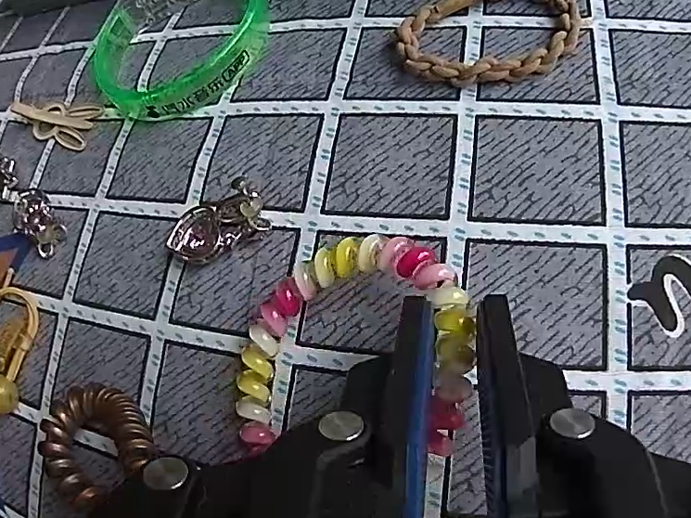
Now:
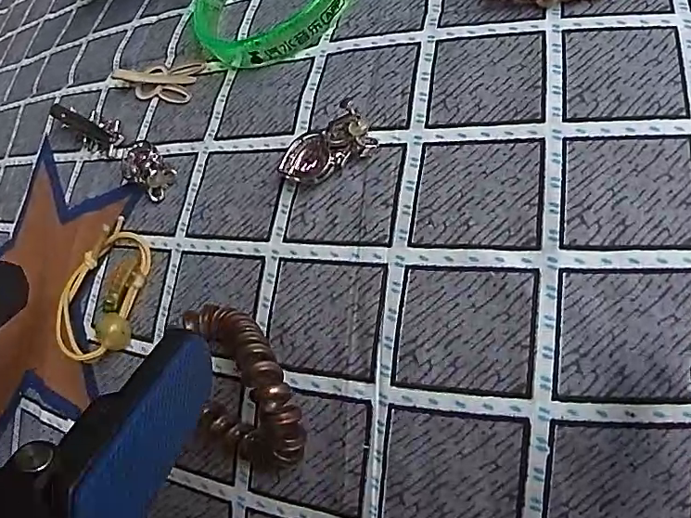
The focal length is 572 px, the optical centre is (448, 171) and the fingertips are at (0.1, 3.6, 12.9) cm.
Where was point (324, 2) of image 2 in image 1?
[228, 56]
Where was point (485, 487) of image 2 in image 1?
out of view
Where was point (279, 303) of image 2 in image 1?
[164, 387]
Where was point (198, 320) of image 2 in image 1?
[81, 397]
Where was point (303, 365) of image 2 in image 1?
[187, 456]
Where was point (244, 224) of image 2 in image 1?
[130, 296]
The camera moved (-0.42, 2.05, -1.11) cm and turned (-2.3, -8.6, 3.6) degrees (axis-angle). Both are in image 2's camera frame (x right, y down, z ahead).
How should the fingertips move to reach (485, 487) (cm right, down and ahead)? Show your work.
In image 1: out of view, so can't triangulate
Depth by eye: about 12.7 cm
Right of the camera: about 0.9 cm
Down from the camera: about 7.9 cm
From the fingertips = (right, down, depth) - fingertips = (0.9, 7.9, 12.7) - (0.1, 3.6, 12.9) = (0.8, 4.3, -0.2) cm
Between the fingers? no
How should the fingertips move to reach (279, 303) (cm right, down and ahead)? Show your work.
In image 1: (164, 387)
Lens distortion: too large to triangulate
Depth by eye: about 16.4 cm
Right of the camera: about -5.1 cm
Down from the camera: about 4.0 cm
From the fingertips = (right, down, depth) - fingertips = (-5.1, 4.0, 16.4) - (0.1, 3.6, 12.9) = (-5.2, 0.4, 3.5) cm
Between the fingers? no
